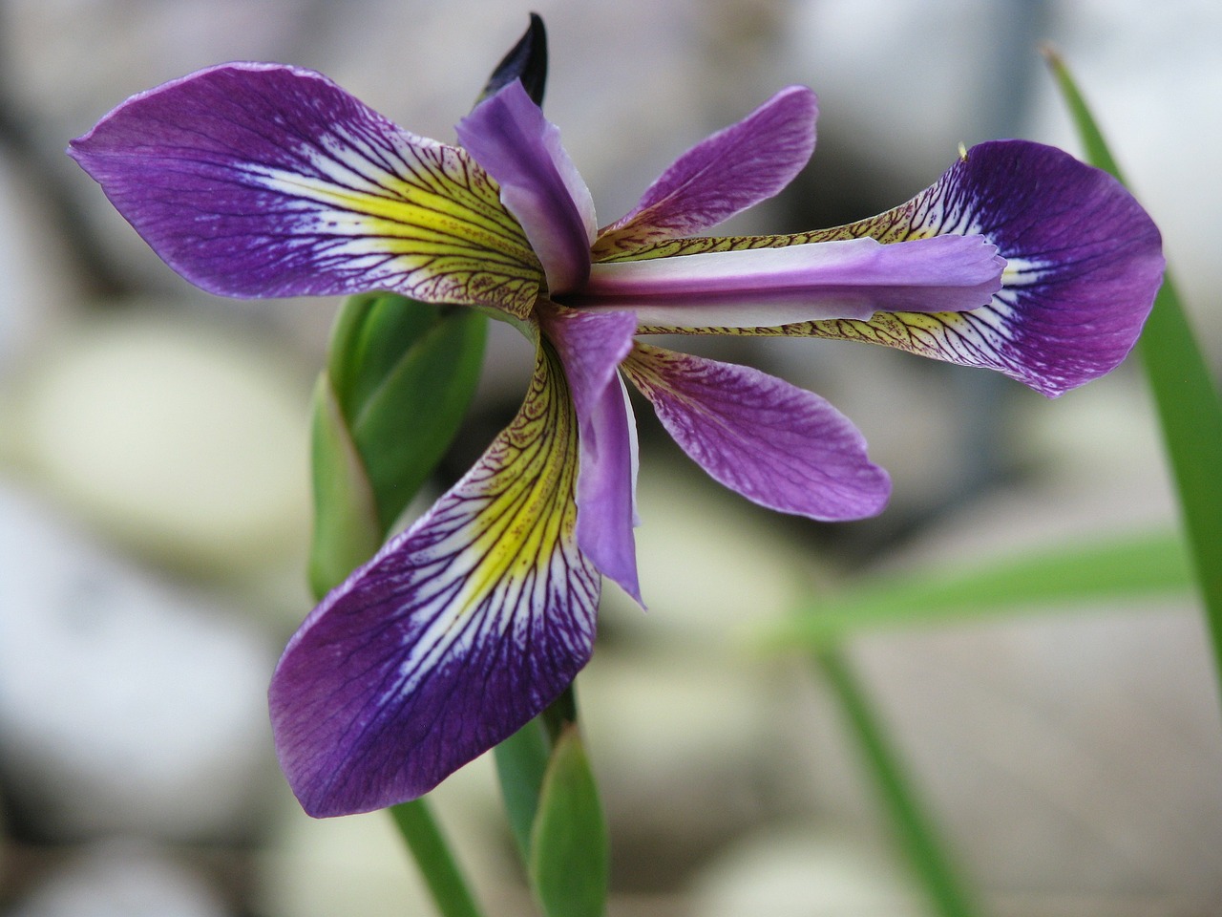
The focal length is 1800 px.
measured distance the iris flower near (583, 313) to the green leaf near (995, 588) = 9 centimetres
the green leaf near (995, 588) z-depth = 19 centimetres
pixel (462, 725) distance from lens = 12 centimetres
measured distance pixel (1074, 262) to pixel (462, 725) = 5 centimetres
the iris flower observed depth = 12 centimetres
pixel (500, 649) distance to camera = 12 centimetres
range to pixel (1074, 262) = 13 centimetres
